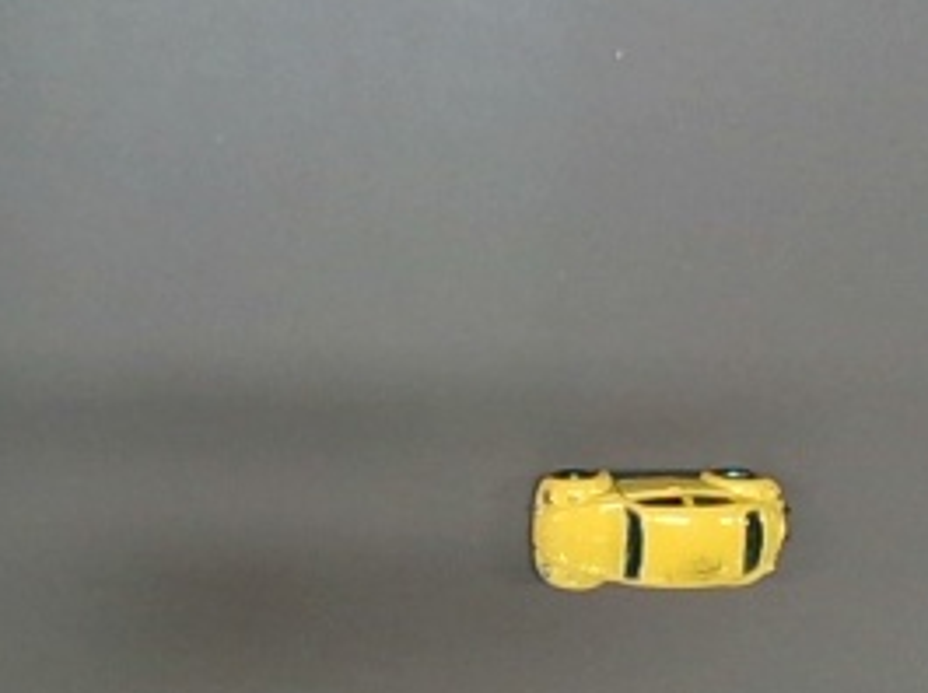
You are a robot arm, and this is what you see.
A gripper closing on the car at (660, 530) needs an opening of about 0.047m.
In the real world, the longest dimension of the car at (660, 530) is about 0.107m.
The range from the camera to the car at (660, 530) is 0.542m.
